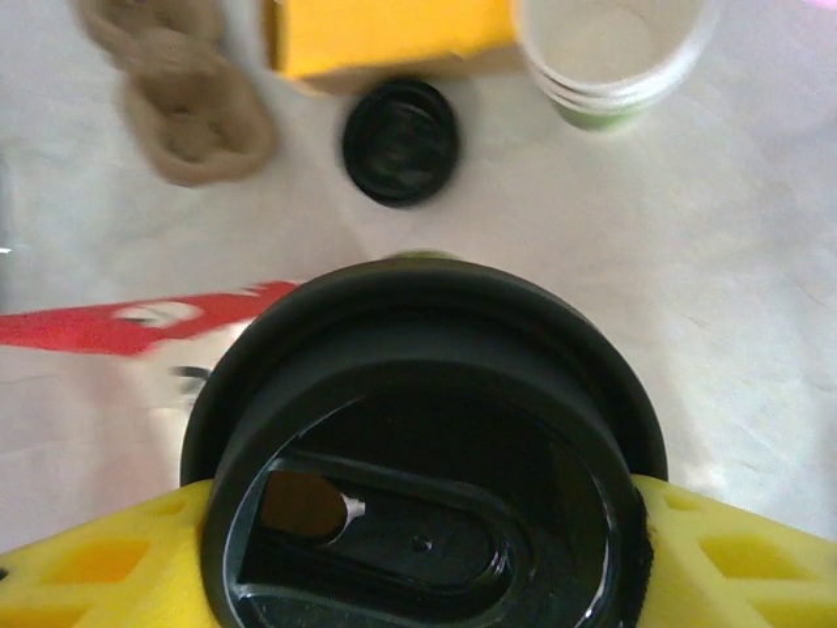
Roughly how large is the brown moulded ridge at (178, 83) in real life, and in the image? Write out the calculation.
Real size ≈ 13.4 cm
Edges: (149, 29), (231, 178)
Apparent size = √((231 - 149)² + (178 - 29)²) = 170 px
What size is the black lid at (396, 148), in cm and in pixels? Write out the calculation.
Real size ≈ 8.7 cm
Edges: (358, 187), (445, 100)
Apparent size = √((445 - 358)² + (187 - 100)²) = 123 px
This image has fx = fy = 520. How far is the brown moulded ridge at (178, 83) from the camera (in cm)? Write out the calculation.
Distance from the camera = focal length · real size / apparent size = 520 · 13.4 / 170 = 41.0 cm
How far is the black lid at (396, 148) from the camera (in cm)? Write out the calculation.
Distance from the camera = focal length · real size / apparent size = 520 · 8.7 / 123 = 36.8 cm
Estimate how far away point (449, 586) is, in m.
0.088
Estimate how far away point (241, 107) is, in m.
0.432
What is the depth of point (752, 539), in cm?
6.9
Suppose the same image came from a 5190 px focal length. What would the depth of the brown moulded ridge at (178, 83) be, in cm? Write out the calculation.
Distance from the camera = focal length · real size / apparent size = 5190 · 13.4 / 170 = 409.1 cm
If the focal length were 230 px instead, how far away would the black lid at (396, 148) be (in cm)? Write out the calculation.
Distance from the camera = focal length · real size / apparent size = 230 · 8.7 / 123 = 16.3 cm
